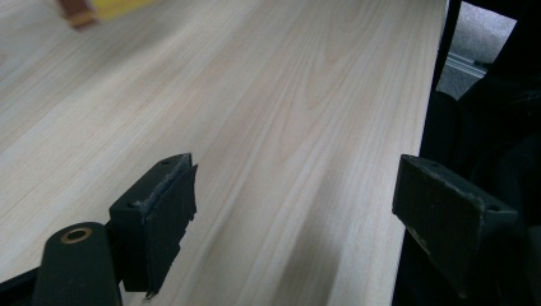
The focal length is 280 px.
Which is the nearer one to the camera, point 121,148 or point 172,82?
point 121,148

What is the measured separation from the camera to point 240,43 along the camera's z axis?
18.5cm

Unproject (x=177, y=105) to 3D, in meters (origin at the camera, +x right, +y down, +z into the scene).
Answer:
(-0.052, -0.027, 0.156)

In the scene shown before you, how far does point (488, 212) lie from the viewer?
0.062m

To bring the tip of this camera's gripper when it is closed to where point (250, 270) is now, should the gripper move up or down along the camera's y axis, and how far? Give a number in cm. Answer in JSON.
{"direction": "down", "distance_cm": 4.3}

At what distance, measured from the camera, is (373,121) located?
0.167 m

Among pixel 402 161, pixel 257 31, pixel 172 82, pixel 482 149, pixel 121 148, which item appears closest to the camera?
pixel 402 161

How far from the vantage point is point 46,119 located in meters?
0.142

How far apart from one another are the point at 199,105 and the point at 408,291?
0.616 feet

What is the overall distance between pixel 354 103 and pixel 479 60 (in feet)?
4.368

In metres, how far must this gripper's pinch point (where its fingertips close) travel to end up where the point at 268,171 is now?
0.031

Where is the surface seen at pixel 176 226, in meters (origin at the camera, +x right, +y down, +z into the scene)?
(-0.027, 0.021, 0.080)

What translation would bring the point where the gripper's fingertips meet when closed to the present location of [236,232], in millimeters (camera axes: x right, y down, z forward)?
(-25, 29, 13)

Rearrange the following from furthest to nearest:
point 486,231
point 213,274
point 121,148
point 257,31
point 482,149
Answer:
point 482,149
point 257,31
point 121,148
point 213,274
point 486,231

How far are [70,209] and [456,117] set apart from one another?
31.8 cm

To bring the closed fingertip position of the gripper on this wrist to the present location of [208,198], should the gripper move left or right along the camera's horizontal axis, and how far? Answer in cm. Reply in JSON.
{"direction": "left", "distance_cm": 3.9}

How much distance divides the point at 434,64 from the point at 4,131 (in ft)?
0.865

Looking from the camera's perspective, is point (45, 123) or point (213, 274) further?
point (45, 123)

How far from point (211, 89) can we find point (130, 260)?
0.117 metres

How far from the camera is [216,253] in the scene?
0.396 feet

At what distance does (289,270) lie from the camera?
0.121 metres

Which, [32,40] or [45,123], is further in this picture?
[32,40]

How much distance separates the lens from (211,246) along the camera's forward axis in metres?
0.122

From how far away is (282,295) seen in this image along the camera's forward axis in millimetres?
116

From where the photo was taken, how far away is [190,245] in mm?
121

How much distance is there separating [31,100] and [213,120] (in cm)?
9.7

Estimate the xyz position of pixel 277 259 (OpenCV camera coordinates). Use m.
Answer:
(0.003, 0.047, 0.123)
